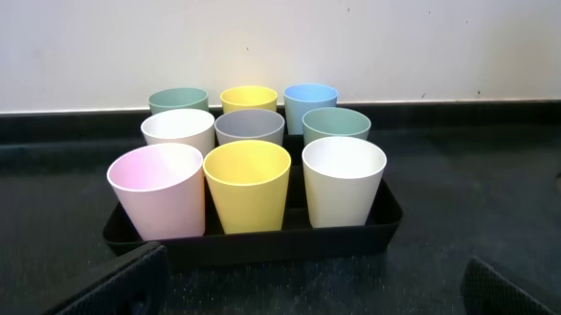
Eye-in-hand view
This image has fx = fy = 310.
[request] Fingertips to the pink cup located at [156, 175], what's the distance? Roughly is fine.
[reply] Approx. 253 mm
[request] Quick sanity check: is the white cup located at [343, 161] closer than 500 mm to the end effector tips?
[reply] Yes
[request] Which direction and how far sideways to align the fingertips with the green cup located at [326, 121]? Roughly is fine.
[reply] Right: 14 mm
[request] Distance the end effector must still advance to draw even with the green cup located at [326, 121]? Roughly is fine.
[reply] Approx. 321 mm
[request] How much approach distance remains between the fingertips and the tray located at [301, 242]? Roughly is fine.
[reply] Approx. 154 mm
